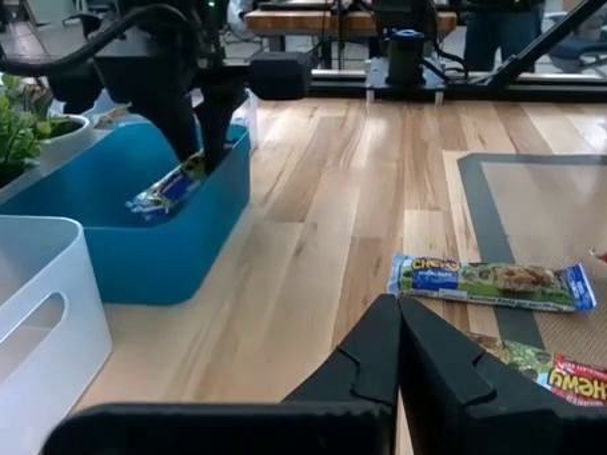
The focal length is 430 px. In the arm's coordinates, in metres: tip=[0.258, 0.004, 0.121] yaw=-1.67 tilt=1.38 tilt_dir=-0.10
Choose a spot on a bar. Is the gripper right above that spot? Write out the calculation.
Bar: pixel (163, 194)
Where the gripper would land: below the image
Gap right in the image: about -0.164 m
Gap up in the image: about 0.218 m
Image right, in the arm's axes = (cos(yaw), sin(yaw)) = (cos(-1.67), sin(-1.67)) = (-0.099, -0.995)
Image up, in the arm's axes = (-sin(yaw), cos(yaw)) = (0.995, -0.099)
Move = gap right * image right + gap up * image up = -0.164 * (-0.099, -0.995) + 0.218 * (0.995, -0.099) = (0.233, 0.142) m
Target = tip + move = (0.258, 0.004) + (0.233, 0.142) = (0.491, 0.146) m
Length of the move = sqrt(0.233^2 + 0.142^2) = 0.273 m
Lined up (within 0.02 m)? 0.273 >= 0.02, so no
